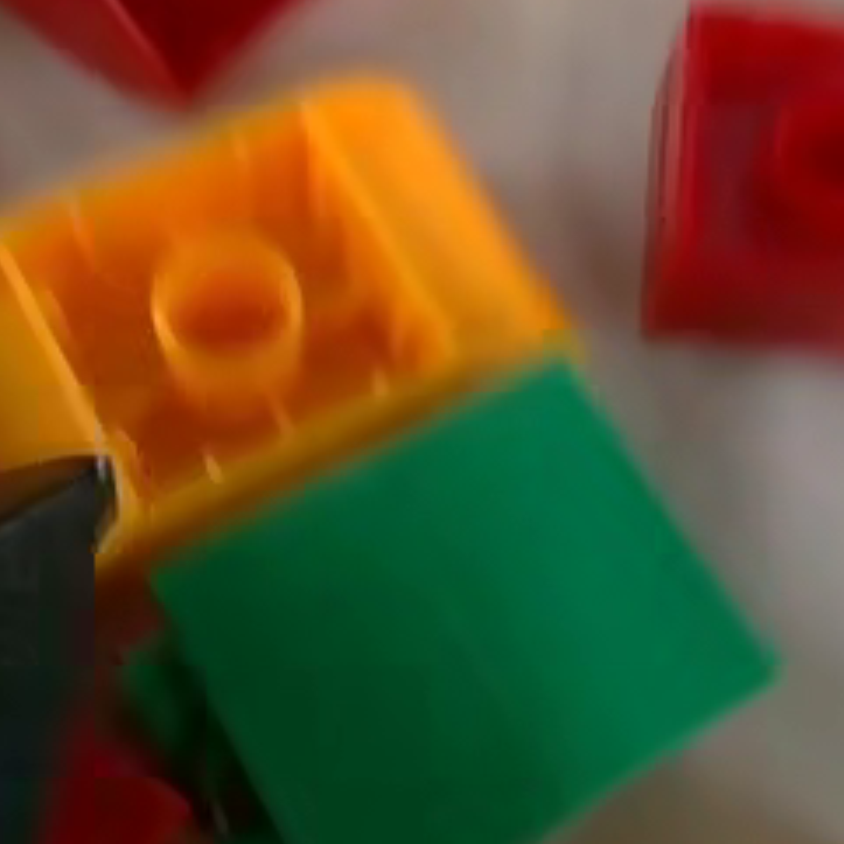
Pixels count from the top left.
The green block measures 3.8 cm across.
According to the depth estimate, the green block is 10.5 cm from the camera.
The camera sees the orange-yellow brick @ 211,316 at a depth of 12.1 cm.
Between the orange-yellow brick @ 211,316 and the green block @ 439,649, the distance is 3.7 cm.
